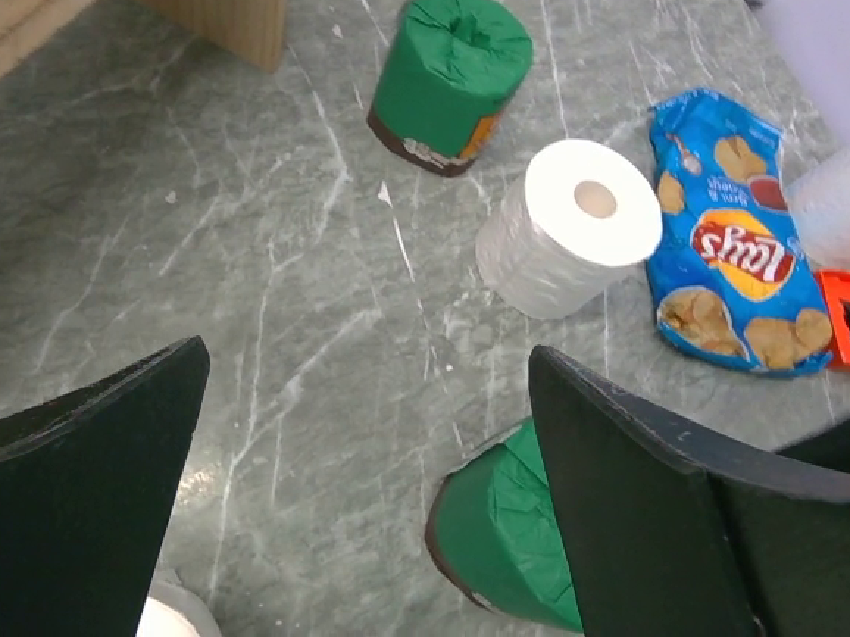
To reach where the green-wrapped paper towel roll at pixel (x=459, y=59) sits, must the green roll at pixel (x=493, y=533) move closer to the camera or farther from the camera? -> Farther
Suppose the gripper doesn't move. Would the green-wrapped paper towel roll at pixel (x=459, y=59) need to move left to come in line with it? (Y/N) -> Y
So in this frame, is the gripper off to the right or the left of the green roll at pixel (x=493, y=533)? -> Left
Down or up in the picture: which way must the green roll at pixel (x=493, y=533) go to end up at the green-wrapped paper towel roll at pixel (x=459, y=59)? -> Up
